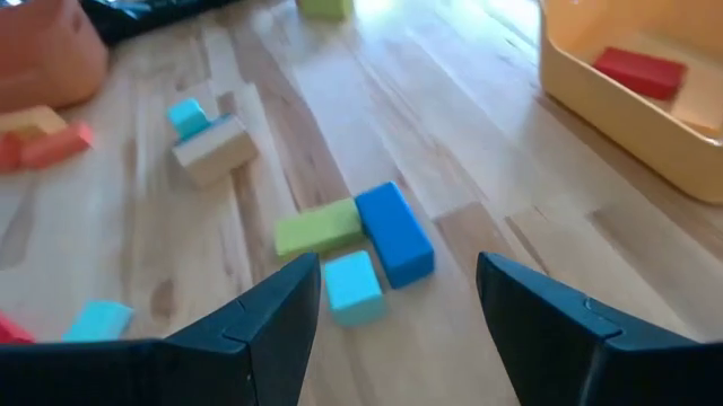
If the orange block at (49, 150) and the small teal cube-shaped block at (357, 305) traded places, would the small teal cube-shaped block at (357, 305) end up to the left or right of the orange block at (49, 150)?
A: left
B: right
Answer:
A
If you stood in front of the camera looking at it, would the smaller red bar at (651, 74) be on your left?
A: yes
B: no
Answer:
A
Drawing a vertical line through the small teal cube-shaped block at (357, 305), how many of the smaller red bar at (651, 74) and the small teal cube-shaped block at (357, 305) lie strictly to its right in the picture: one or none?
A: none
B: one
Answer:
B
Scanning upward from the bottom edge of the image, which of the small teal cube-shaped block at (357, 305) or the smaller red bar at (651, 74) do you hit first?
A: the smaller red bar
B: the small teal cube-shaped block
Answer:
B
